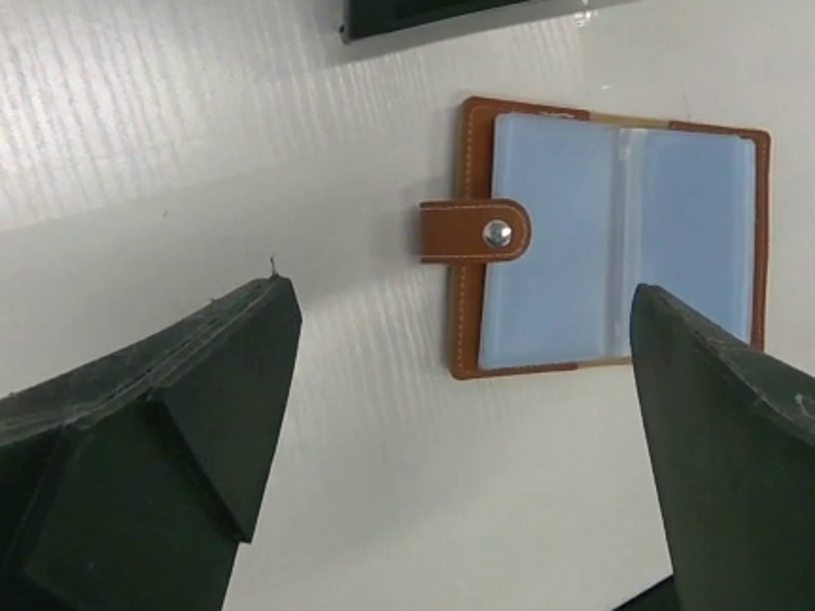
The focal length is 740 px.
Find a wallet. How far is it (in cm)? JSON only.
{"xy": [579, 205], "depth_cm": 28.8}
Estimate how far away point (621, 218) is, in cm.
29.9
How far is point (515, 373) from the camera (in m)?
0.282
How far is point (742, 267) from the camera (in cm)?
32.8
